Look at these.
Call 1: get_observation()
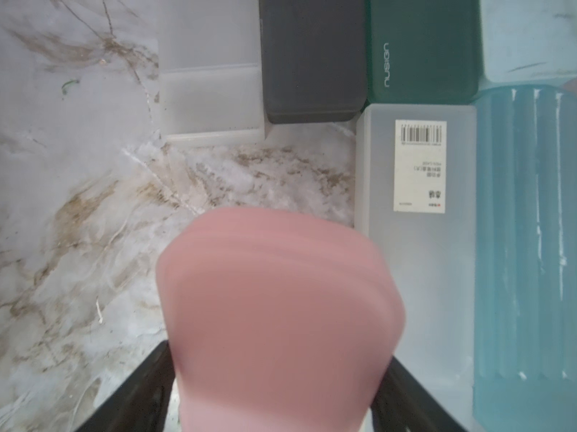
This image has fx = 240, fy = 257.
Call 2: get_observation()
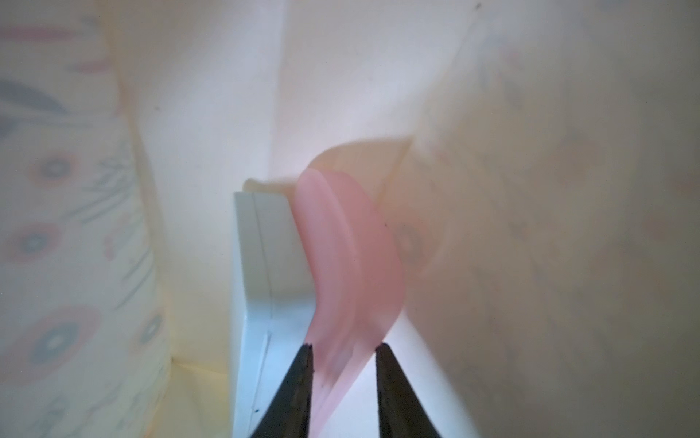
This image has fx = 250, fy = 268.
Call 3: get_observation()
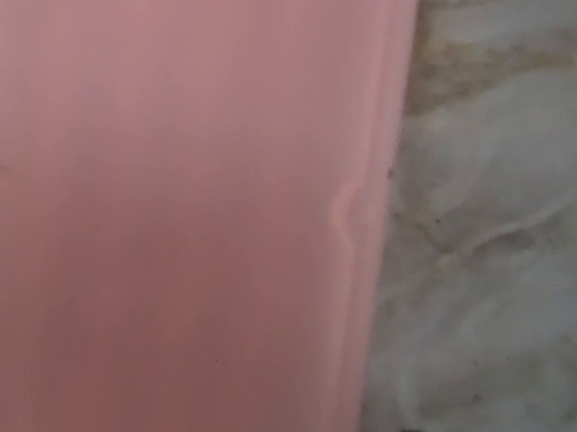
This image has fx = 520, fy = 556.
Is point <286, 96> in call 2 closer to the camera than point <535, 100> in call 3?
yes

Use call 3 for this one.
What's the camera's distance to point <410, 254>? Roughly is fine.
approx. 11 cm

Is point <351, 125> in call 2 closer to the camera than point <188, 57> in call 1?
yes

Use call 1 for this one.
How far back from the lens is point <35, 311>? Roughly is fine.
approx. 17 cm

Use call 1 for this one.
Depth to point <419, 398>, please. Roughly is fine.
approx. 7 cm

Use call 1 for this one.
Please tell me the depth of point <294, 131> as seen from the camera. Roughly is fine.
approx. 18 cm

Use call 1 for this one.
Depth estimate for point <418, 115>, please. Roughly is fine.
approx. 17 cm

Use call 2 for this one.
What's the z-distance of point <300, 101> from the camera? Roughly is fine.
approx. 9 cm

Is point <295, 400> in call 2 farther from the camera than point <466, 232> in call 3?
no

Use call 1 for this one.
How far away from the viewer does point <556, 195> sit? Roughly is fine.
approx. 17 cm

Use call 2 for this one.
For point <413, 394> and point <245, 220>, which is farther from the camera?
point <245, 220>

